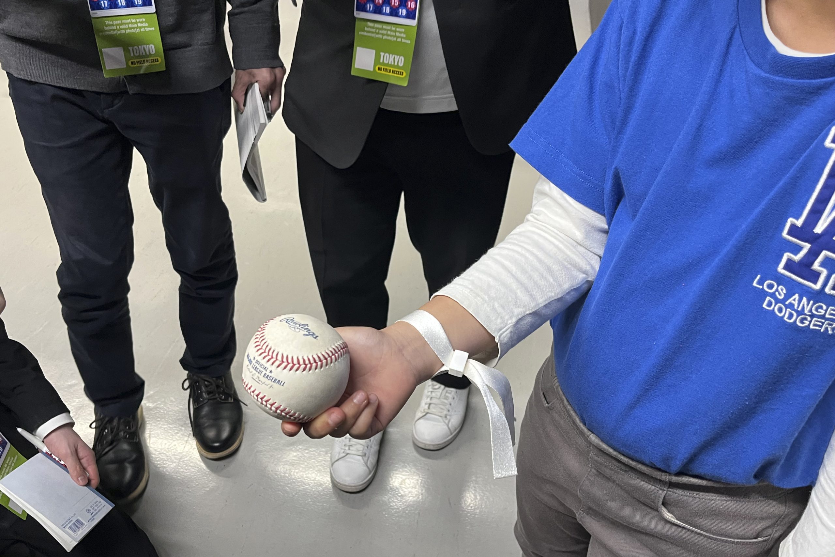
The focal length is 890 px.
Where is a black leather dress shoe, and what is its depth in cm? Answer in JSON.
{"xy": [120, 457], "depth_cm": 207.1}
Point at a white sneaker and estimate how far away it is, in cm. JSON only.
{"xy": [439, 416], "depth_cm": 223.5}
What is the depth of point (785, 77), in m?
1.062
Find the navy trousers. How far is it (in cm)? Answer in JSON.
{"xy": [106, 220], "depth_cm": 183.6}
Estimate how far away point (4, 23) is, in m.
1.663
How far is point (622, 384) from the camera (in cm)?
123.0
